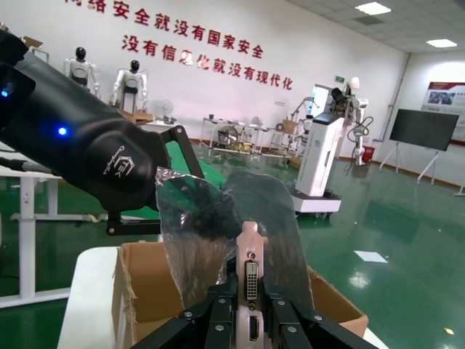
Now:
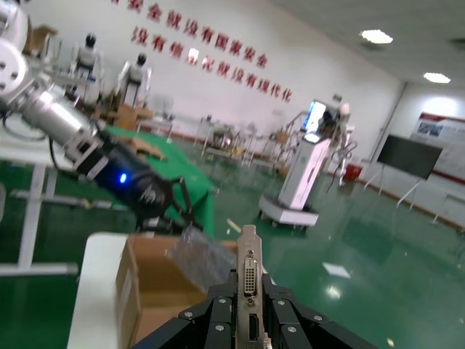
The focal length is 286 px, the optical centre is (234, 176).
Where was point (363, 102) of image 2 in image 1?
[367, 80]
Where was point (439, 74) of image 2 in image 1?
[444, 39]
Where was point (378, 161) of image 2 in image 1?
[391, 138]
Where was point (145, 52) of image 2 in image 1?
[138, 59]
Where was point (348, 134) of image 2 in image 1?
[362, 110]
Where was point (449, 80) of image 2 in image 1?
[455, 44]
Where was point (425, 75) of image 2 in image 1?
[429, 43]
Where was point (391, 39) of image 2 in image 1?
[389, 10]
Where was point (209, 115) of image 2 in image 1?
[211, 115]
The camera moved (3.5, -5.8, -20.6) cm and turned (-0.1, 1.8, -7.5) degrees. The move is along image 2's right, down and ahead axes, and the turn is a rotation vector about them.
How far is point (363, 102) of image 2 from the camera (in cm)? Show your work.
Match in image 1: (367, 80)
Lens distortion: small
With the camera's turn undone = (367, 80) rotated by (0.1, -1.8, 7.5) degrees = (368, 98)
Parallax in x = 368 - 363 = 5 px, too small to triangulate
Depth ≈ 792.4 cm
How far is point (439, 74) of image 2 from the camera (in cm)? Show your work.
Match in image 1: (444, 39)
Lens distortion: small
With the camera's turn undone = (444, 39) rotated by (0.1, -1.8, 7.5) degrees = (446, 69)
Parallax in x = 446 - 439 = 7 px, too small to triangulate
Depth ≈ 686.7 cm
